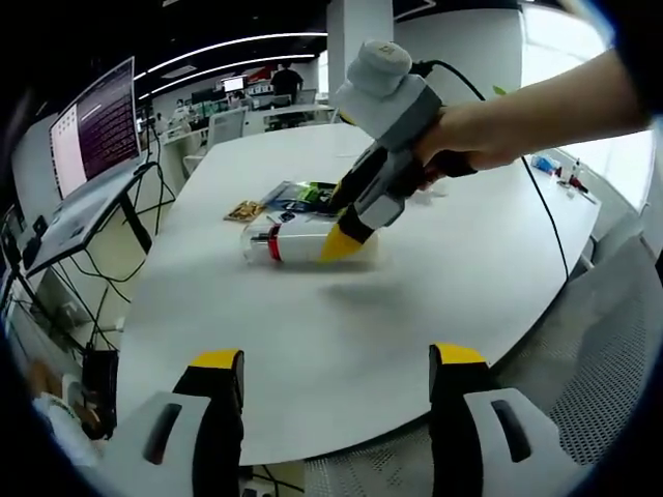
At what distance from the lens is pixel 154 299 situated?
8.46 inches

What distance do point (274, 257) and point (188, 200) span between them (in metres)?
0.346

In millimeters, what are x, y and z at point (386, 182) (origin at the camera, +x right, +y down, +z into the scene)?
(39, -51, 161)

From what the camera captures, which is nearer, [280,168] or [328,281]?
[328,281]

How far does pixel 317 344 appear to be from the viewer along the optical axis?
0.188m

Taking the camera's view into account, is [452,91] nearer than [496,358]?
No

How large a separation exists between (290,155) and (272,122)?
3335 mm

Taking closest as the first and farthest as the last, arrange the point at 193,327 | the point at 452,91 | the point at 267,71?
the point at 193,327 < the point at 452,91 < the point at 267,71

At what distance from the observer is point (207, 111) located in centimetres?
391.3

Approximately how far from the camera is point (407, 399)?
0.473 feet

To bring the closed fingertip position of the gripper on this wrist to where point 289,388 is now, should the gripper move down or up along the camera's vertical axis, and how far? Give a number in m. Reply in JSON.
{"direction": "down", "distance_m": 0.067}

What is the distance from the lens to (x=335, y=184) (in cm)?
42.0

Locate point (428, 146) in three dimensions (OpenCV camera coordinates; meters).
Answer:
(0.070, -0.078, 0.144)

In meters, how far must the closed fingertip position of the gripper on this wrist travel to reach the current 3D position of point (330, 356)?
0.070

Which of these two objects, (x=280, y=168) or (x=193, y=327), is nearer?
(x=193, y=327)

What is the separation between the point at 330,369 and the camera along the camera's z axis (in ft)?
0.556

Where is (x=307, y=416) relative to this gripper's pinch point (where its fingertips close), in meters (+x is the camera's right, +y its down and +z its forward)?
(-0.021, 0.083, 0.012)

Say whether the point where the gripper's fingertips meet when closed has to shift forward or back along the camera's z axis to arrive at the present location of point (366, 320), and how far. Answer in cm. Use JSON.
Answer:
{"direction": "forward", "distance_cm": 8.2}

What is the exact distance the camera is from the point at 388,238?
0.989 ft

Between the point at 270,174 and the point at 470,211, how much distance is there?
45.0 cm

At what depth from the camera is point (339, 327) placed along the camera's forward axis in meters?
0.201

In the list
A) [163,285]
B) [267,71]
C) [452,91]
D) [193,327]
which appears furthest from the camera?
[267,71]

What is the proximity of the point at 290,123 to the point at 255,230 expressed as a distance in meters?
3.491

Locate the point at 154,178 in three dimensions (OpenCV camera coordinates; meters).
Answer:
(-2.092, -0.810, 1.791)

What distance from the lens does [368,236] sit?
0.630 feet

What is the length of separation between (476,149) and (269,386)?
253mm

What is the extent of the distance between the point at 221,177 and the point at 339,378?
55.8 centimetres
